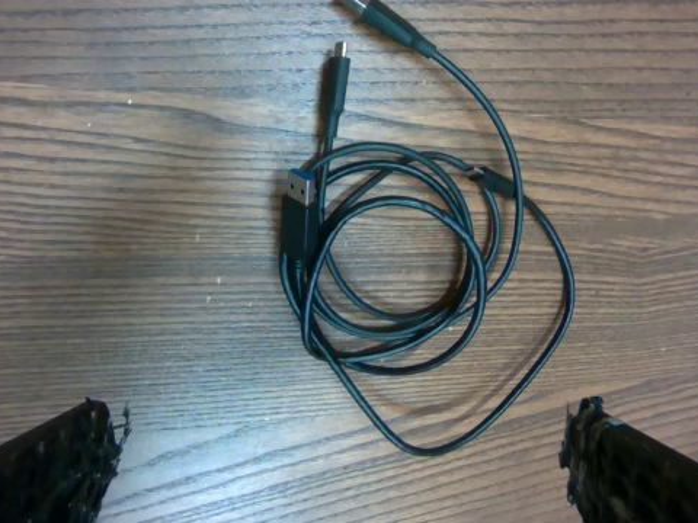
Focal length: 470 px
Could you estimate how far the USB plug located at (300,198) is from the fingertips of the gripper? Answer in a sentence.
Distance from the claw tips to the USB plug located at (300,198) is estimated at 4.9 in.

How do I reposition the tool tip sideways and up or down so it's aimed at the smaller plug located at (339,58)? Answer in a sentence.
Depth aside, aligning with the smaller plug located at (339,58) needs a move of 0.1 in left and 2.4 in up.

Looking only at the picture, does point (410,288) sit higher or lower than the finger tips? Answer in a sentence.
Point (410,288) is higher in the picture.

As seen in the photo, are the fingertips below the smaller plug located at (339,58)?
Yes.

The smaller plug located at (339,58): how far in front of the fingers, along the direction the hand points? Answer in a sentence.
The approach depth from the fingertips to the smaller plug located at (339,58) is about 6.3 in.

